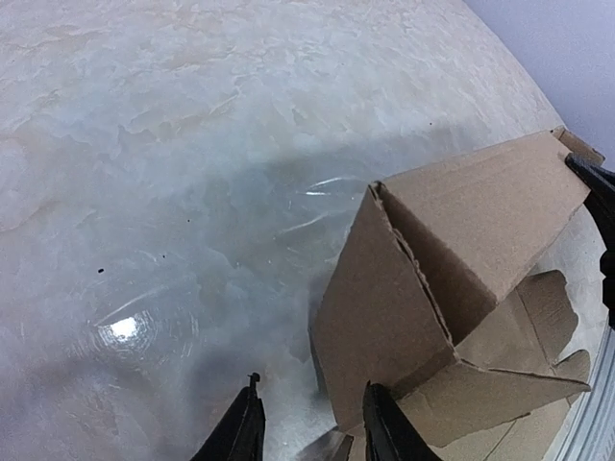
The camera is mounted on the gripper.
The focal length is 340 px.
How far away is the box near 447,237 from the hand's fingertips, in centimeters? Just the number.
6.1
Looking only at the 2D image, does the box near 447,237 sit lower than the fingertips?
no
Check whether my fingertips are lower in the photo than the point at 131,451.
no
